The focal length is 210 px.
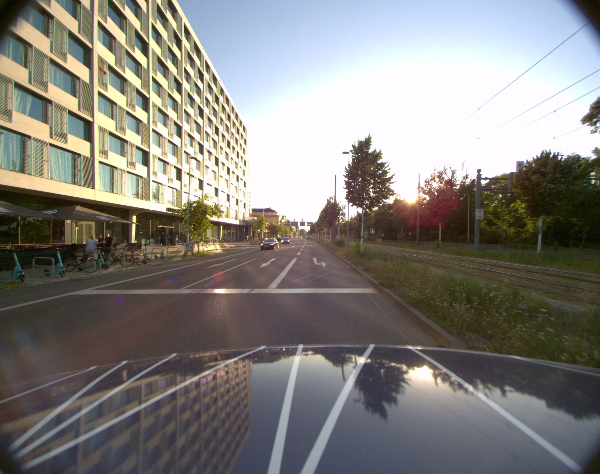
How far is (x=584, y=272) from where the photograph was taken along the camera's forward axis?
9.10 metres

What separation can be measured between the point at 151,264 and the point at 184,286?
27.1 feet

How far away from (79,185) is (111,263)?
9008mm

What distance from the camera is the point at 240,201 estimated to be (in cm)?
5182

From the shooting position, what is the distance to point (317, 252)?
22165 millimetres

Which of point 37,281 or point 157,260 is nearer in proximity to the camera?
point 37,281

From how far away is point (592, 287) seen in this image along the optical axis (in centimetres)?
677

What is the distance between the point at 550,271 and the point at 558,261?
977 mm

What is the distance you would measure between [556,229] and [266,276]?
34.6 metres

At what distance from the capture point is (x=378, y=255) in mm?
12540

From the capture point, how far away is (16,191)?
42.7 feet

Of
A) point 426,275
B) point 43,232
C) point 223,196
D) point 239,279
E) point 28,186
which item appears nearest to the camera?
point 426,275

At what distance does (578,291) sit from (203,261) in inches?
717

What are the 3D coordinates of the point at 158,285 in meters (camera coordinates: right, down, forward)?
(-5.32, 1.72, 7.86)

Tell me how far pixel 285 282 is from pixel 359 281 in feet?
8.90

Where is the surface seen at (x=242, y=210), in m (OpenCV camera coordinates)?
(-14.96, -7.18, 53.38)

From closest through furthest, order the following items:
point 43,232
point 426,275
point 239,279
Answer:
1. point 426,275
2. point 239,279
3. point 43,232

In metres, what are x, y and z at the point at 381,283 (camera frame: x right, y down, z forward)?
(2.61, 1.42, 6.81)

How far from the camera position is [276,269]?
36.1 feet

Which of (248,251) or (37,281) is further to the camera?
(248,251)

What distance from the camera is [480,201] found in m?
33.3

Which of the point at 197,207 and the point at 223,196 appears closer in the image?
the point at 197,207

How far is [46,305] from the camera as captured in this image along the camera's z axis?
573 centimetres
